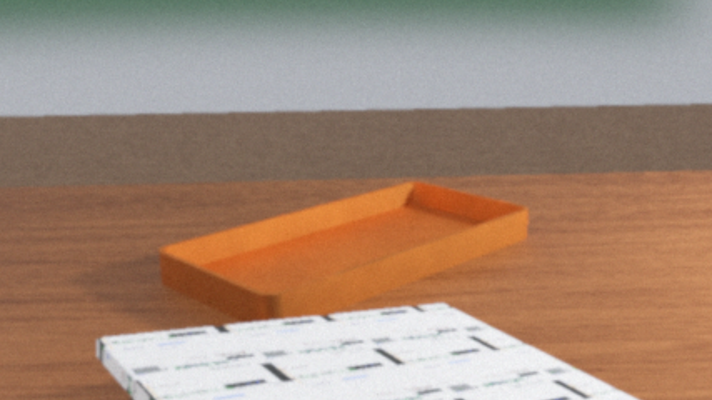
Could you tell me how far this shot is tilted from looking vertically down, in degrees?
74°.
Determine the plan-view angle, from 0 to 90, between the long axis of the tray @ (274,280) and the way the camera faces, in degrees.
46°.
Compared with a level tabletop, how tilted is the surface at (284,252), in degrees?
0°.
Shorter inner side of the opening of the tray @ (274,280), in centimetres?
10.6 cm.
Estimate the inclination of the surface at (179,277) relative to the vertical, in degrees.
0°.
